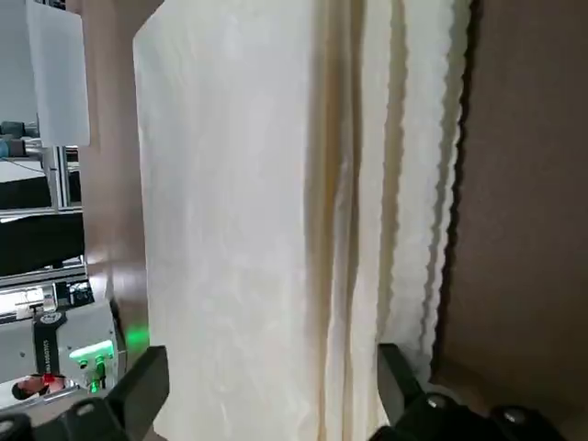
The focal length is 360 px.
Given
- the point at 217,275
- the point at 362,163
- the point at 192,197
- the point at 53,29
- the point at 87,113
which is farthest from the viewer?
the point at 87,113

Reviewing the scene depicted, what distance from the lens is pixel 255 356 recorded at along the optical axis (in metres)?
0.244

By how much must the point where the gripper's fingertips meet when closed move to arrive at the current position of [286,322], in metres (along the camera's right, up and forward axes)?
(0.003, -0.003, 0.049)

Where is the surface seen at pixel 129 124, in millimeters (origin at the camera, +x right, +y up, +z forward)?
(-242, 142, 515)

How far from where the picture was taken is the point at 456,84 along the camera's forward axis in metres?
0.113

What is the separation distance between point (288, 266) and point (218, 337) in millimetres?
137

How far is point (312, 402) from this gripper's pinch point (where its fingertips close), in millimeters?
55

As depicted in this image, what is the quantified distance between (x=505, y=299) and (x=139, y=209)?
0.496 metres

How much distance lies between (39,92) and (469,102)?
97.4cm

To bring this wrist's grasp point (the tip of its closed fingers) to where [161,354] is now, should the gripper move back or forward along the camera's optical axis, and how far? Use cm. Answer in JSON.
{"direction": "back", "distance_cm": 2.2}

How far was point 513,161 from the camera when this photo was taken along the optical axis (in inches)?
4.03

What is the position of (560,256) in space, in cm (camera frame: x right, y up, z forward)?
(7.2, -0.9, 9.5)

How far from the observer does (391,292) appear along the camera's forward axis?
14.4 centimetres

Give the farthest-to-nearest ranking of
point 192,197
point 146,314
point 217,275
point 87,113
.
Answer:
point 87,113
point 146,314
point 192,197
point 217,275

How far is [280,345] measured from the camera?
8.35 inches

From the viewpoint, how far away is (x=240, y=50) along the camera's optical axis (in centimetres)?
21.9

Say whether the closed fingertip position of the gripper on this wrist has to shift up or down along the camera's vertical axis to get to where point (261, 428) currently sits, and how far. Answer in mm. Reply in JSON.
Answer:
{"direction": "down", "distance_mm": 88}

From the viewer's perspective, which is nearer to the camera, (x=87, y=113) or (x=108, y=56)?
(x=108, y=56)

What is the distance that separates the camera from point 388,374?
0.390 feet

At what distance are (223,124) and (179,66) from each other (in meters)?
0.094

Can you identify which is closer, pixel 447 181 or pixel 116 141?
pixel 447 181

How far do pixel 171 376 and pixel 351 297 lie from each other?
0.326 meters

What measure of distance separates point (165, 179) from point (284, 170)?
0.205 metres

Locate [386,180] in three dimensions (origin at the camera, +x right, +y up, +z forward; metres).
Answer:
(0.035, 0.016, 0.138)

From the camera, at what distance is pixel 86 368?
2.349 ft

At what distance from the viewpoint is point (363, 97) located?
0.143 metres

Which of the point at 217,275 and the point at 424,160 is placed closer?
the point at 424,160
